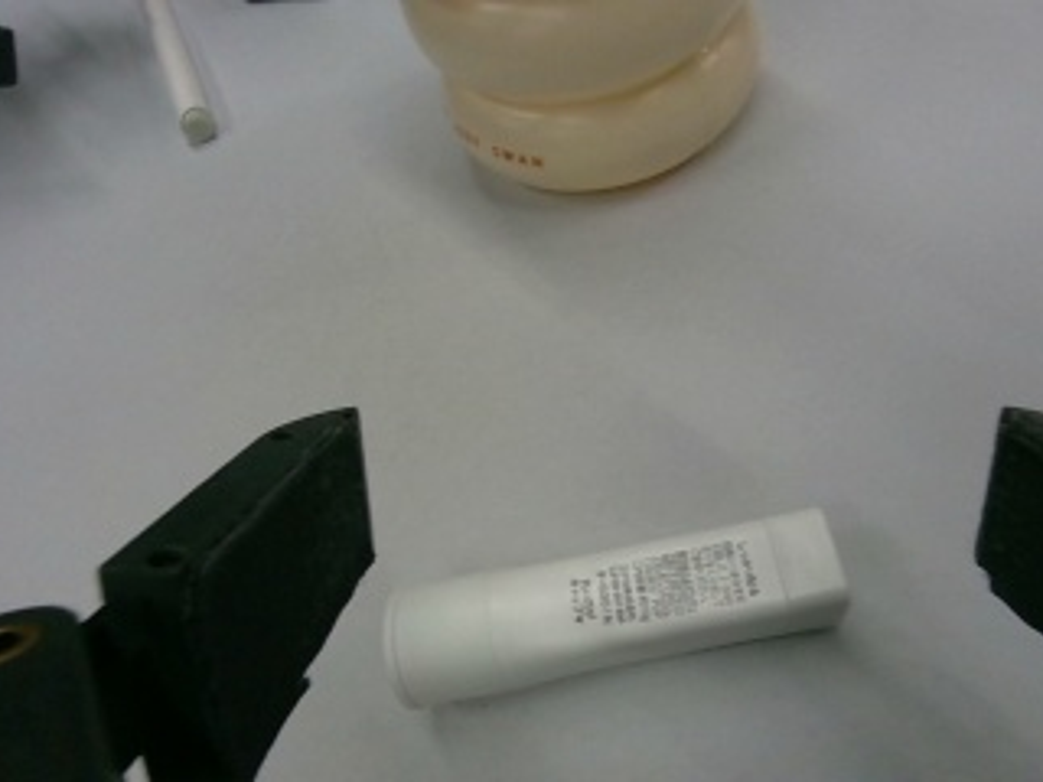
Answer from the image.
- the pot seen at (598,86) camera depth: 18.5 centimetres
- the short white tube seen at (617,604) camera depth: 13.6 centimetres
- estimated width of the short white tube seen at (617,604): 2.1 centimetres
